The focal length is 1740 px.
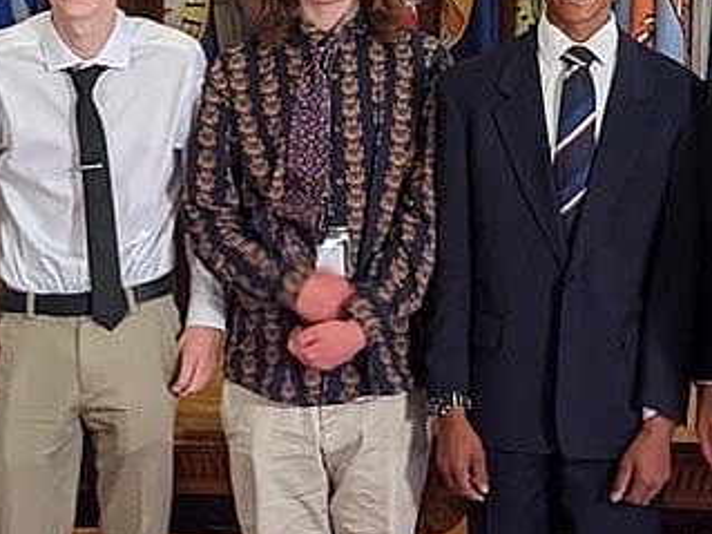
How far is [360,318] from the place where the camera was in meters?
2.54

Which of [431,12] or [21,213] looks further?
[431,12]

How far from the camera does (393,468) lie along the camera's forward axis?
2614 millimetres

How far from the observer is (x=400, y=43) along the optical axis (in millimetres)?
2599

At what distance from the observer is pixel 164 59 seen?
2669 millimetres

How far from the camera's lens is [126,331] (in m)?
2.63

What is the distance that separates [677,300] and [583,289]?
138mm

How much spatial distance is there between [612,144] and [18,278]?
91 centimetres

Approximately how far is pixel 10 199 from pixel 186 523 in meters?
1.39

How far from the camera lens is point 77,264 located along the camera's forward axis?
261 centimetres

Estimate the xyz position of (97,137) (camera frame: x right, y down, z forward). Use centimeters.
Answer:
(-39, -19, 260)

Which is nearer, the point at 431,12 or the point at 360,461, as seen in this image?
the point at 360,461

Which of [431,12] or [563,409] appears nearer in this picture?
[563,409]

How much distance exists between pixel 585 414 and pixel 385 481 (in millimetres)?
313

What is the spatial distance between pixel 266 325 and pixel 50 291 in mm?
337

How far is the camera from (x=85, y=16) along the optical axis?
8.39 ft

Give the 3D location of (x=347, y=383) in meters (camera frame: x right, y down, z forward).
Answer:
(-0.01, 0.17, 2.58)

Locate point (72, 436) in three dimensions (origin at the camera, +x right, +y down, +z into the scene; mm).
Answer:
(-438, 263, 2673)

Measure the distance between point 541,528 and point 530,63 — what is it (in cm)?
69

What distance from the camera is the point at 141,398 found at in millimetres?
2640

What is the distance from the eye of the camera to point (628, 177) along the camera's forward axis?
2509 millimetres
